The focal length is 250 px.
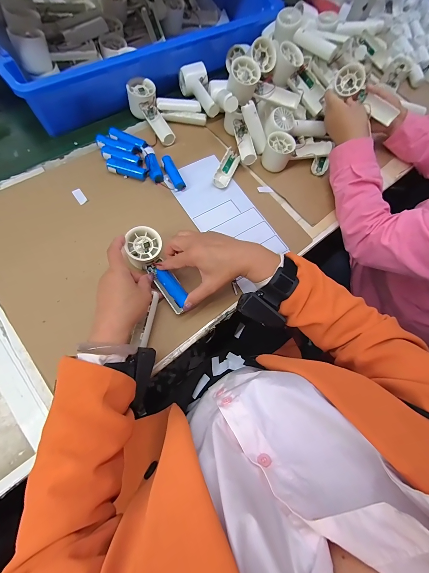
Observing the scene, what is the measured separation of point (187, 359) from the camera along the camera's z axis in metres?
1.09

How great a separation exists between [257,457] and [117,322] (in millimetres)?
210

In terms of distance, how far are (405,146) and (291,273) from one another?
494mm

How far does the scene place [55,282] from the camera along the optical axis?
40.2cm

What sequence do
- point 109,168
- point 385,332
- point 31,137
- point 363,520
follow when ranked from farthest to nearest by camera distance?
1. point 31,137
2. point 109,168
3. point 385,332
4. point 363,520

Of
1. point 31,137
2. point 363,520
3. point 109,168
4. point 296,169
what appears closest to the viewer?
point 363,520

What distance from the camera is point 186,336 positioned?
0.40 metres

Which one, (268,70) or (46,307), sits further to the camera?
(268,70)

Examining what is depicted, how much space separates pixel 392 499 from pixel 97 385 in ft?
0.88

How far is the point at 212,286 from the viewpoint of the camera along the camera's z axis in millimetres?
350

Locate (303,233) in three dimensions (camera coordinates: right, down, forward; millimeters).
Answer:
(178, -105, 492)

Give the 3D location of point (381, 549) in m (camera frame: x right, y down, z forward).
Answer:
(0.098, 0.155, 0.145)

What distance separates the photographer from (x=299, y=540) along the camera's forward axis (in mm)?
162

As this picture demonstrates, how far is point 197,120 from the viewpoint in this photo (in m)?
0.54

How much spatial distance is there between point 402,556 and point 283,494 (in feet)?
0.24

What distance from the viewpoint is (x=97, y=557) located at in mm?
212

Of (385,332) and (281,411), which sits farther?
(385,332)

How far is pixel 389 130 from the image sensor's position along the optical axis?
548mm

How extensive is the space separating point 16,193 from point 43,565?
51.6cm

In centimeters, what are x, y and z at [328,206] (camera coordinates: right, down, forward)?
(23.6, -16.5, 51.0)

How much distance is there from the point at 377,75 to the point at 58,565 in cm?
109.2

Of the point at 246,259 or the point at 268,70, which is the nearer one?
the point at 246,259

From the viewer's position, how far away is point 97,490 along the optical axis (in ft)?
0.80
